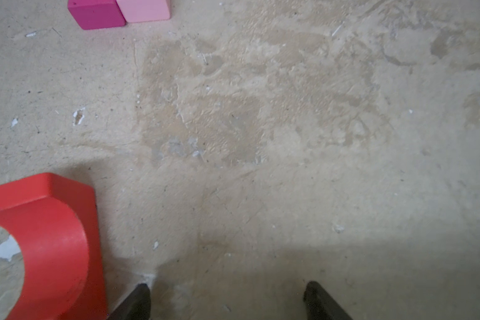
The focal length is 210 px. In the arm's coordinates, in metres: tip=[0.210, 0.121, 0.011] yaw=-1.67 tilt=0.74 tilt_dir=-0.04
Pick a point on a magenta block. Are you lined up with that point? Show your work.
Magenta block: at (94, 10)
Where the gripper would land if lowered straight down: (224, 293)
Gap right in the picture ≈ -0.077 m
Gap up in the picture ≈ 0.147 m
Picture right, in the arm's axes = (cos(yaw), sin(yaw)) = (cos(-1.67), sin(-1.67)) = (-0.099, -0.995)
Picture up, in the arm's axes = (-sin(yaw), cos(yaw)) = (0.995, -0.099)
Move = gap right × picture right + gap up × picture up = -0.077 × (-0.099, -0.995) + 0.147 × (0.995, -0.099) = (0.154, 0.062) m
Goal = tip + move = (0.210, 0.121) + (0.154, 0.062) = (0.364, 0.183) m
Distance to move = √(0.154² + 0.062²) = 0.166 m
Lined up (within 0.02 m)? 0.166 ≥ 0.02, so no
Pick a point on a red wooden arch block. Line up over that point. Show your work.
Red wooden arch block: at (42, 207)
Where the gripper would land if lowered straight down: (224, 293)
Gap right in the picture ≈ -0.073 m
Gap up in the picture ≈ 0.034 m
Picture right, in the arm's axes = (cos(yaw), sin(yaw)) = (cos(-1.67), sin(-1.67)) = (-0.099, -0.995)
Picture up, in the arm's axes = (-sin(yaw), cos(yaw)) = (0.995, -0.099)
Move = gap right × picture right + gap up × picture up = -0.073 × (-0.099, -0.995) + 0.034 × (0.995, -0.099) = (0.041, 0.069) m
Goal = tip + move = (0.210, 0.121) + (0.041, 0.069) = (0.251, 0.190) m
Distance to move = √(0.041² + 0.069²) = 0.080 m
Already lined up (within 0.02 m)? 0.080 ≥ 0.02, so no
